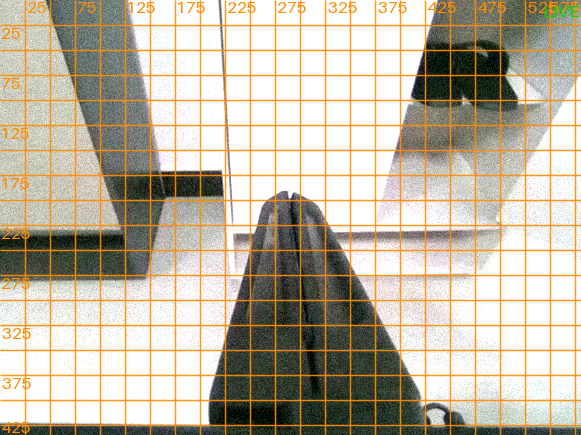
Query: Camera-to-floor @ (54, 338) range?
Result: around 64.9 cm
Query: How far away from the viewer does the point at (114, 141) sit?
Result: around 60.4 cm
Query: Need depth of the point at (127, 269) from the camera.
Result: around 73.5 cm
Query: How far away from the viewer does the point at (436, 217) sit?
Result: around 72.2 cm
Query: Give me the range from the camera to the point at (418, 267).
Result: around 77.5 cm
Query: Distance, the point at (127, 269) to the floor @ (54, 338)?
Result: around 17.1 cm
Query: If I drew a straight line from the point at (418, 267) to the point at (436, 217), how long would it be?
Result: around 11.0 cm
